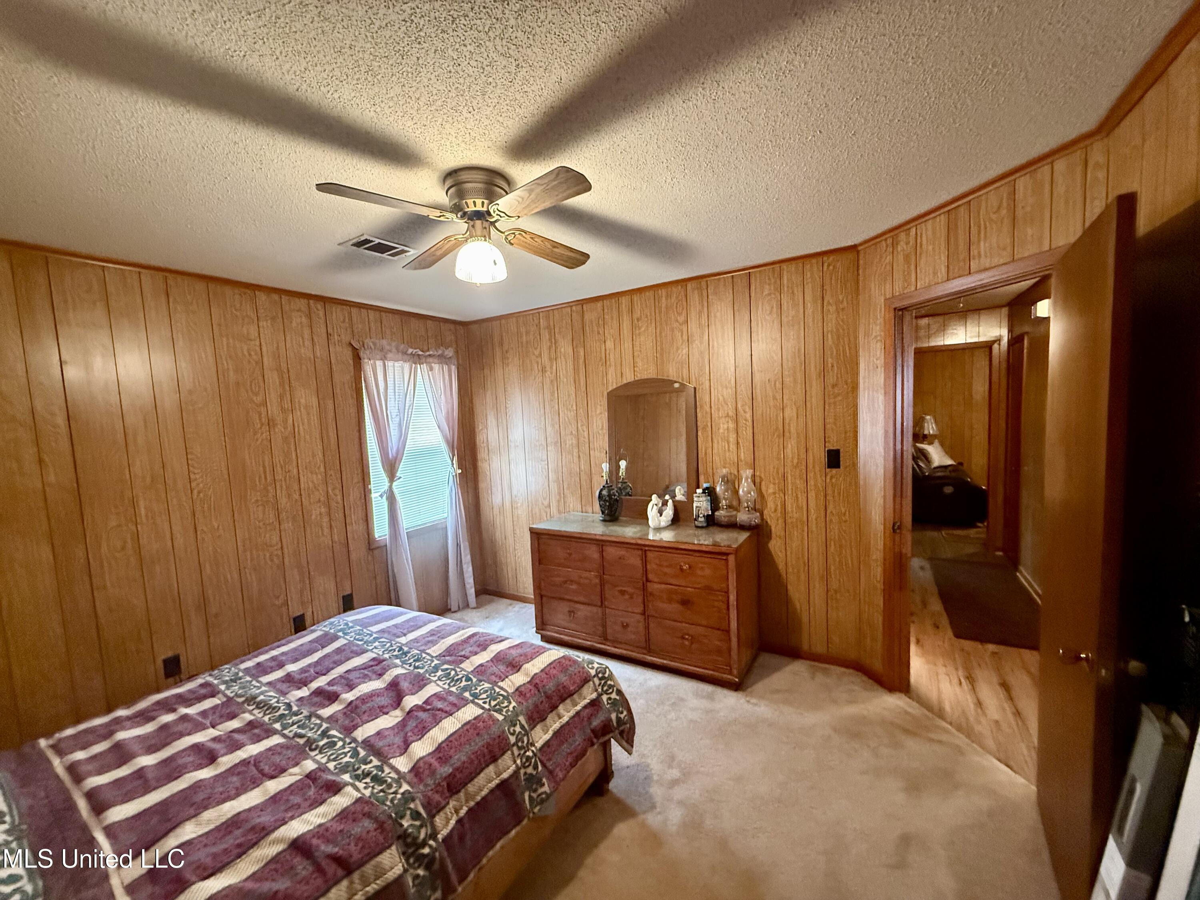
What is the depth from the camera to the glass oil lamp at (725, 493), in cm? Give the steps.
Edges: (727, 469), (724, 525)
Actual size parallel to the image plane ~ 36.4 cm
Apparent size = sqrt((727 - 724)**2 + (525 - 469)**2) = 56 px
Focal length ~ 490 px
Distance = focal length * actual size / apparent size = 490 * 36.4 / 56 = 318.5 cm
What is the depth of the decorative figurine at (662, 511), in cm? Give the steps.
Edges: (654, 493), (654, 528)
Actual size parallel to the image plane ~ 23.0 cm
Apparent size = 528 - 493 = 35 px
Distance = focal length * actual size / apparent size = 490 * 23.0 / 35 = 322.0 cm
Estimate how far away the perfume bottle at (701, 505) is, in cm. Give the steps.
Edges: (700, 488), (703, 527)
Actual size parallel to the image plane ~ 25.3 cm
Apparent size = sqrt((703 - 700)**2 + (527 - 488)**2) = 39 px
Distance = focal length * actual size / apparent size = 490 * 25.3 / 39 = 317.9 cm
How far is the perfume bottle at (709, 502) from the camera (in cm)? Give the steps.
Edges: (707, 483), (710, 525)
Actual size parallel to the image plane ~ 28.2 cm
Apparent size = sqrt((710 - 707)**2 + (525 - 483)**2) = 42 px
Distance = focal length * actual size / apparent size = 490 * 28.2 / 42 = 329.0 cm
